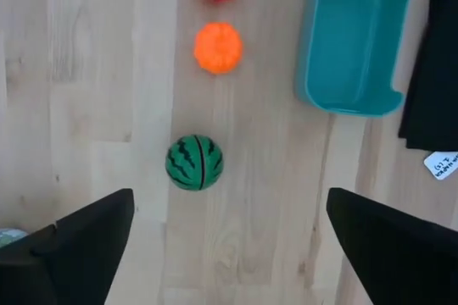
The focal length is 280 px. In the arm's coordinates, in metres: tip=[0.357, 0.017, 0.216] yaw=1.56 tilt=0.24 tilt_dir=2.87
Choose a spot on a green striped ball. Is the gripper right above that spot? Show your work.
Green striped ball: at (195, 161)
Where the gripper would land: (208, 154)
Offset right in the image ~ -0.014 m
Offset up in the image ~ -0.007 m
Image right, in the arm's axes = (cos(yaw), sin(yaw)) = (cos(1.56), sin(1.56)) = (0.011, 1.000)
Image up, in the arm's axes = (-sin(yaw), cos(yaw)) = (-1.000, 0.011)
Move = offset right * image right + offset up * image up = -0.014 * (0.011, 1.000) + (-0.007) * (-1.000, 0.011) = (0.007, -0.014) m
Target = tip + move = (0.357, 0.017) + (0.007, -0.014) = (0.364, 0.003) m
Length of the move = sqrt(0.007**2 + (-0.014)**2) = 0.016 m
Lined up (within 0.02 m)? 0.016 < 0.02, so yes
